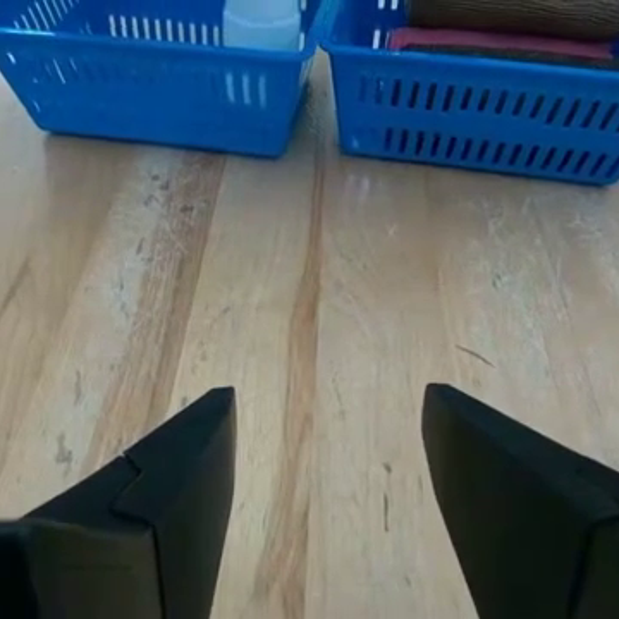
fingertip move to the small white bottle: 2.1 cm to the left / 8.7 cm up / 19.1 cm forward.
